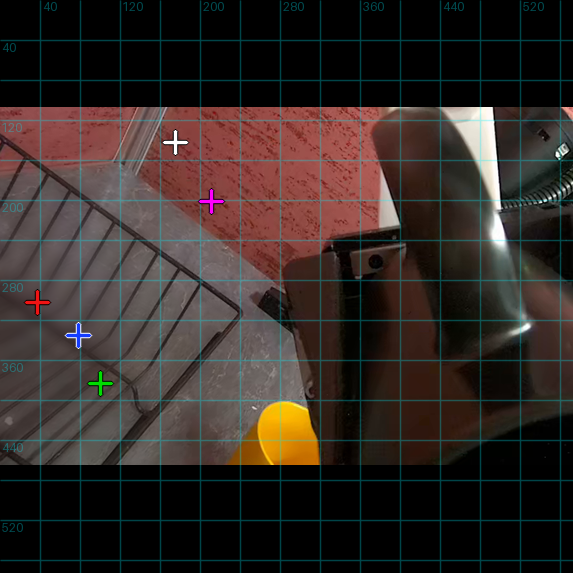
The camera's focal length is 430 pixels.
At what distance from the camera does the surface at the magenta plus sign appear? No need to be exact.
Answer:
87 centimetres
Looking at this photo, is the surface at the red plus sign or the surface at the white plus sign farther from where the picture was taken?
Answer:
the surface at the white plus sign
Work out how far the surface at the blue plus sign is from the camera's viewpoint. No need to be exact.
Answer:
50 centimetres
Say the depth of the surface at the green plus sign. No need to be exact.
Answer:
47 centimetres
